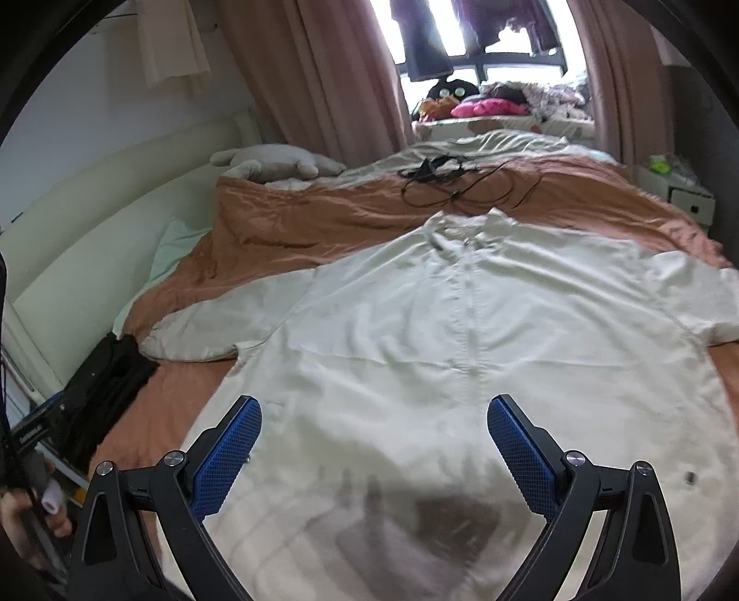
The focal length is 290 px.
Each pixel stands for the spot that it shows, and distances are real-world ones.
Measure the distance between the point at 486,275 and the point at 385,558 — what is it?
41.9cm

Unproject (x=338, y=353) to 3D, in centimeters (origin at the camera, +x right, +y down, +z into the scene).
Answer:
(-4.4, 4.8, 38.4)

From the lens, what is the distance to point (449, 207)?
2.170 ft

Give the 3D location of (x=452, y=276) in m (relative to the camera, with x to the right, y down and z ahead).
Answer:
(0.135, -0.070, 0.458)

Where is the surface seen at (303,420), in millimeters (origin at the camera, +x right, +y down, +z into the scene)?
(-75, 112, 292)

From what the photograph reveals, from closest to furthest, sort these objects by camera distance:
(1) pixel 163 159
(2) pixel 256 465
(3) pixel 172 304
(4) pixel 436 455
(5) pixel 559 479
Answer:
(5) pixel 559 479
(4) pixel 436 455
(2) pixel 256 465
(3) pixel 172 304
(1) pixel 163 159

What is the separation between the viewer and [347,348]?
1.273ft

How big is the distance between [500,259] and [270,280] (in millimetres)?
497

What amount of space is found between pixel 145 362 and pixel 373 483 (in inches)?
23.05

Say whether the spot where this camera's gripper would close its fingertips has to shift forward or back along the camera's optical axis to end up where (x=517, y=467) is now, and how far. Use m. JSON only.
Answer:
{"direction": "back", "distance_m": 0.050}

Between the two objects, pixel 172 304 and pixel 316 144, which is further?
pixel 316 144

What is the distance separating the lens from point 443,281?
1.496 ft

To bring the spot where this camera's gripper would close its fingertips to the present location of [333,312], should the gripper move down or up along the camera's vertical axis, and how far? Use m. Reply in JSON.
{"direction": "up", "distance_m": 0.046}

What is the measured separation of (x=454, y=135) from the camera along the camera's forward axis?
1252mm

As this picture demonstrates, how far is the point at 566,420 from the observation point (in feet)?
0.687

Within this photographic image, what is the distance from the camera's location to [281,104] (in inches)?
48.93

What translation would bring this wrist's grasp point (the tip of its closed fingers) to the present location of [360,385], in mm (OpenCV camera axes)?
(-14, 41, 197)

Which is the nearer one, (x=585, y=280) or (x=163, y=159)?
(x=585, y=280)

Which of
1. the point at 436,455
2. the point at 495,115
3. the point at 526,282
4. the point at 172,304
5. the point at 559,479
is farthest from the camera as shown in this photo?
the point at 495,115

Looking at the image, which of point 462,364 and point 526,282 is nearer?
point 462,364

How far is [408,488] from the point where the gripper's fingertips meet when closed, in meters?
0.132

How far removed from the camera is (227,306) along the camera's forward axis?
0.605 m

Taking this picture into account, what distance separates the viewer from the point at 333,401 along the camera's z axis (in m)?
0.304

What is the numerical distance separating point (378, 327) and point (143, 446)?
0.437m

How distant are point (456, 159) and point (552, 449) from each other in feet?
2.799

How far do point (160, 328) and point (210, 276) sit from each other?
10.56 inches

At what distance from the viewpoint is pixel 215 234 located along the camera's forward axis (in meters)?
0.877
